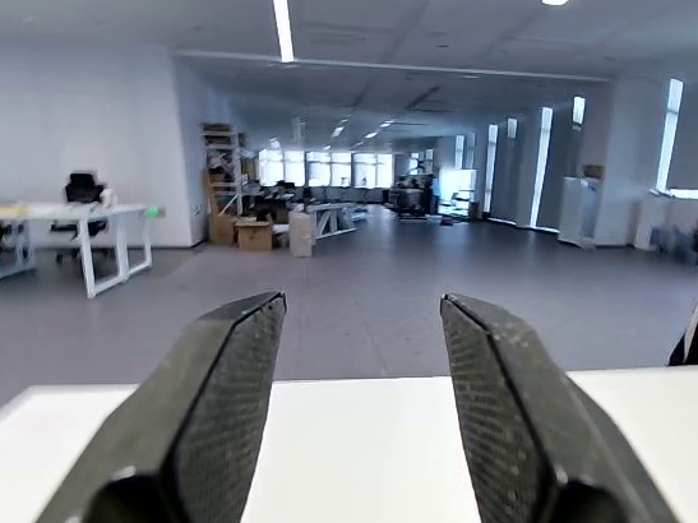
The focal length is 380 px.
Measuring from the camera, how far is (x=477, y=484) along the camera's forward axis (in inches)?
2.80

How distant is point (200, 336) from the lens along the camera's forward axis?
7.2cm

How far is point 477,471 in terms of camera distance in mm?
71

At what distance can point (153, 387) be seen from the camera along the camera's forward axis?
0.061 meters

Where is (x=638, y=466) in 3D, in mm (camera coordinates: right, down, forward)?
(40, 28, 49)

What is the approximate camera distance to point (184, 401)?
5.8cm

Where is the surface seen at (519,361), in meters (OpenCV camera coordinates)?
(0.029, 0.017, 0.062)

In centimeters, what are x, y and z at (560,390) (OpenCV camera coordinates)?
(3.3, 2.0, 5.7)

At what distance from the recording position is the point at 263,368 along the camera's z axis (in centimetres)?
8.5

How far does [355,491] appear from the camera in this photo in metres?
0.362

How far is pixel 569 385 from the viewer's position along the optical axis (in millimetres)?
58

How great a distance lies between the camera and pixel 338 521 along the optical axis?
0.329 m
